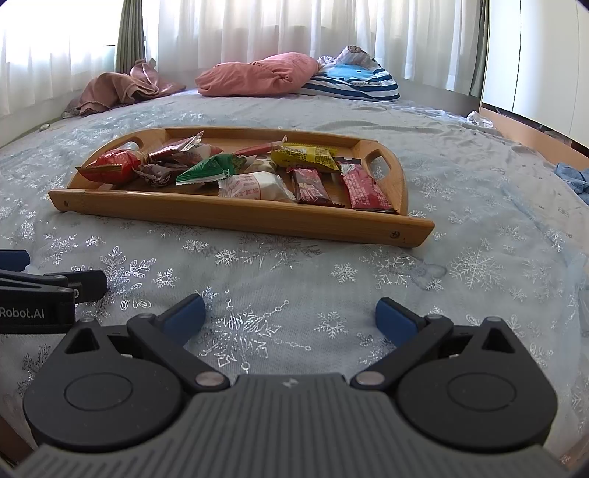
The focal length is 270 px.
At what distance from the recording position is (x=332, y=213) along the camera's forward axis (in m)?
0.201

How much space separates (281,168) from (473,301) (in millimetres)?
227

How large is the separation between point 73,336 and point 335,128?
1.920ft

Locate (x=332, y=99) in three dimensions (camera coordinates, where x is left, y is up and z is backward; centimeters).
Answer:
(-18.3, 59.4, -109.8)

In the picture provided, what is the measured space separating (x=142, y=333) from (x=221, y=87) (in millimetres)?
1176

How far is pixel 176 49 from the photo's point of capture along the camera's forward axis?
4.674 feet

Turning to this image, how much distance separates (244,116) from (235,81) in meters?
0.527

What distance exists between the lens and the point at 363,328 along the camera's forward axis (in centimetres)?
14.1

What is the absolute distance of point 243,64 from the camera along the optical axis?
1039 mm

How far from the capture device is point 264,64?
1036 millimetres

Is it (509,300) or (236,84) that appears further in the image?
(236,84)

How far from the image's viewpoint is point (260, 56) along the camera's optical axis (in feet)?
4.735

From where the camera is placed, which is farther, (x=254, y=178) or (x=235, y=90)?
(x=235, y=90)

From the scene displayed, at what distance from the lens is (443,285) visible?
17.1 cm

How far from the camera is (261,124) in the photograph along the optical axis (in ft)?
1.653

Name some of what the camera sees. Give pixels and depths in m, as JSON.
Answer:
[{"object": "wooden tray", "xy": [236, 215], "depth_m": 0.207}, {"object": "snowflake bedspread", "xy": [479, 265], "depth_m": 0.188}, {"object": "bed", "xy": [479, 206], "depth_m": 0.285}]

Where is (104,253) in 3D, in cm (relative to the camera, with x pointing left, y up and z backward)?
(14.4, -1.5, -17.6)

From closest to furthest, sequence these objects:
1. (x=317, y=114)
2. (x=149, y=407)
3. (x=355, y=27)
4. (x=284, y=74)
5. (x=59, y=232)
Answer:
1. (x=149, y=407)
2. (x=59, y=232)
3. (x=317, y=114)
4. (x=284, y=74)
5. (x=355, y=27)
